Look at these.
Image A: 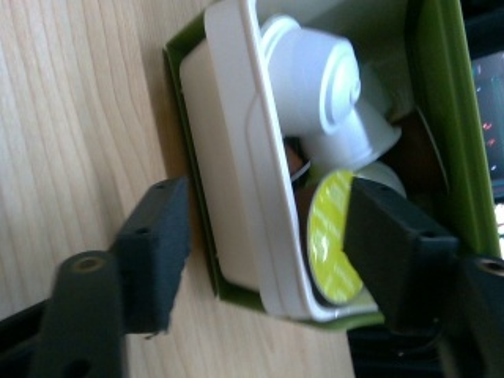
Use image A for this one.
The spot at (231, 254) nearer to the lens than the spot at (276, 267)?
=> no
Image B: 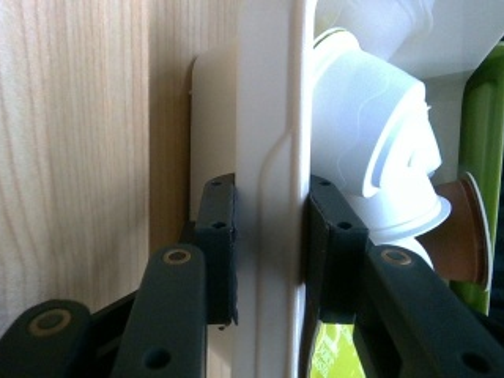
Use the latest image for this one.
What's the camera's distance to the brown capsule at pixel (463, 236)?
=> 17.8 centimetres
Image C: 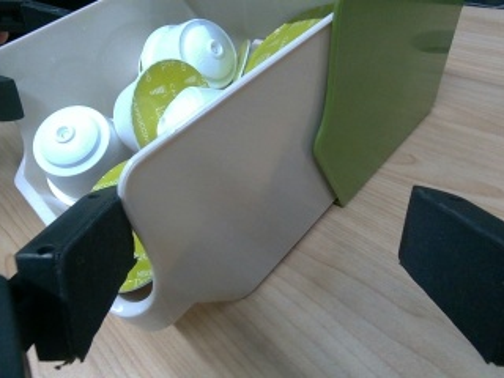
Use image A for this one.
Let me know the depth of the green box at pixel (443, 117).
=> 15.4 centimetres
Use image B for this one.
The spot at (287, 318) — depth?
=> 8.7 centimetres
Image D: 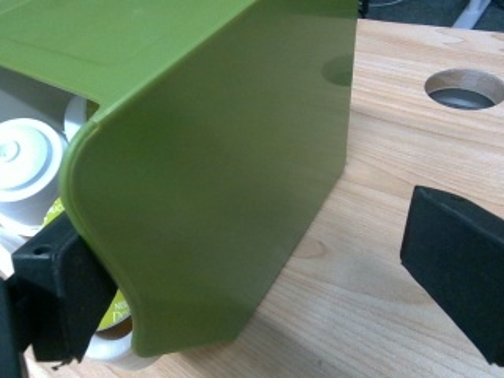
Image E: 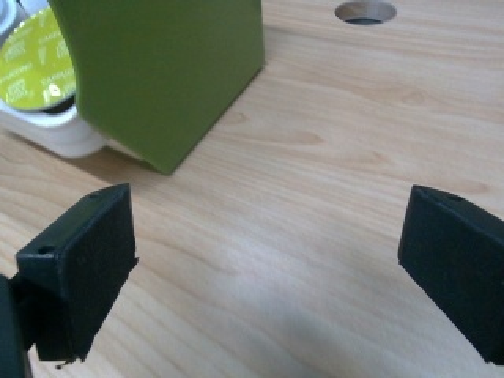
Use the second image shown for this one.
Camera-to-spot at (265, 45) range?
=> 8.0 centimetres
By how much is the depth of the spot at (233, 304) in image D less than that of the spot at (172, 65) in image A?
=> 3.9 centimetres
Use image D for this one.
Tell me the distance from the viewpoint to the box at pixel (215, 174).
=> 9.3 centimetres
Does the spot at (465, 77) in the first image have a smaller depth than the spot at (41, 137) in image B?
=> no
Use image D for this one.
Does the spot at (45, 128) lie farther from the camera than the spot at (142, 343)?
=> yes
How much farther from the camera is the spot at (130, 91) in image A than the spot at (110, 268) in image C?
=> 7.6 centimetres
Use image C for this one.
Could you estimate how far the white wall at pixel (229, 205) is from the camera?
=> 11.2 centimetres
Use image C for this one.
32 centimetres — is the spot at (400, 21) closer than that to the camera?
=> yes
